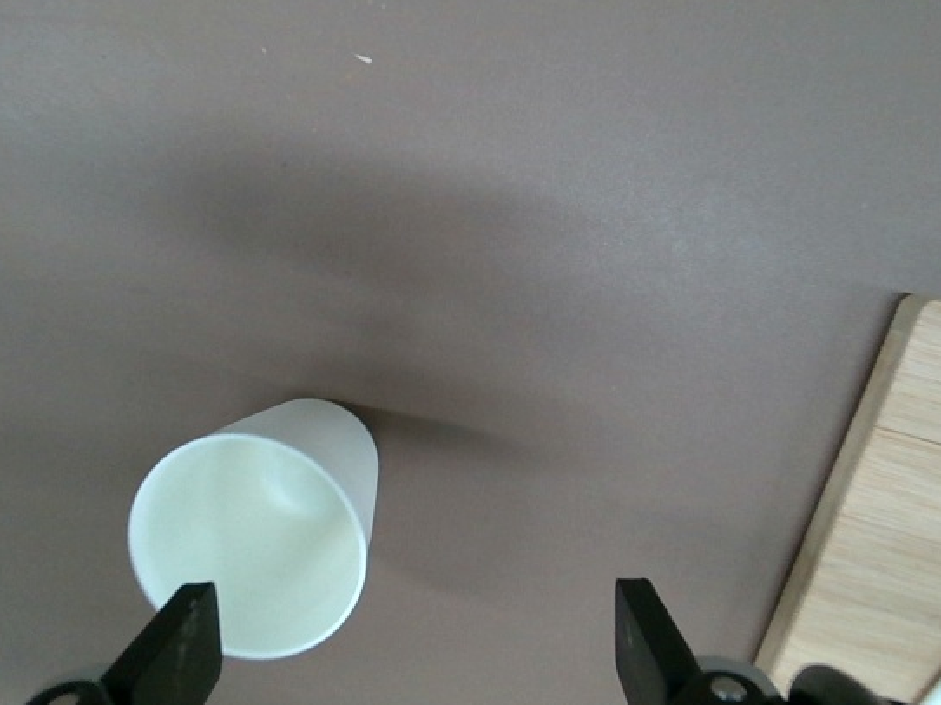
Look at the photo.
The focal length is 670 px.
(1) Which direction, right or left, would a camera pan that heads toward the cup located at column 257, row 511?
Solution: left
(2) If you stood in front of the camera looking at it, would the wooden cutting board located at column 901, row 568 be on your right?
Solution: no
